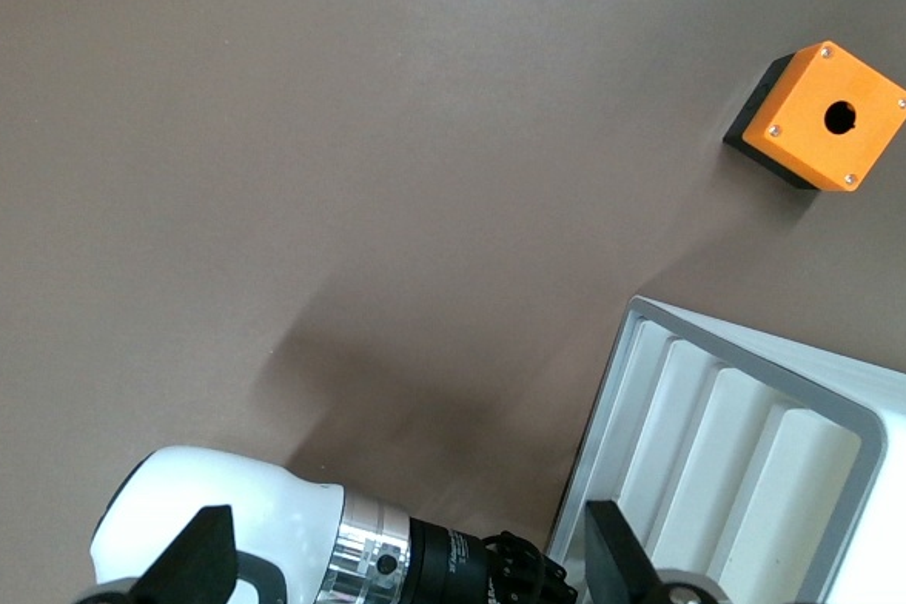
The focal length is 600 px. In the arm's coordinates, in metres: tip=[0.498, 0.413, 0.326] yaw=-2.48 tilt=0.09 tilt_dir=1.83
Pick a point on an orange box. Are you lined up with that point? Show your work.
Orange box: pixel (820, 117)
Spot straight below the gripper: (445, 291)
Error right in the image ≈ 0.255 m
Error up in the image ≈ 0.129 m
Image right, in the arm's axes = (cos(yaw), sin(yaw)) = (cos(-2.48), sin(-2.48)) = (-0.789, -0.614)
Image up, in the arm's axes = (-sin(yaw), cos(yaw)) = (0.614, -0.789)
Move = error right · image right + error up · image up = 0.255 · (-0.789, -0.614) + 0.129 · (0.614, -0.789) = (-0.122, -0.258) m
Target = tip + move = (0.498, 0.413) + (-0.122, -0.258) = (0.376, 0.155) m
Length of the move = √((-0.122)² + (-0.258)²) = 0.285 m
Lined up (within 0.02 m)? 0.285 ≥ 0.02, so no
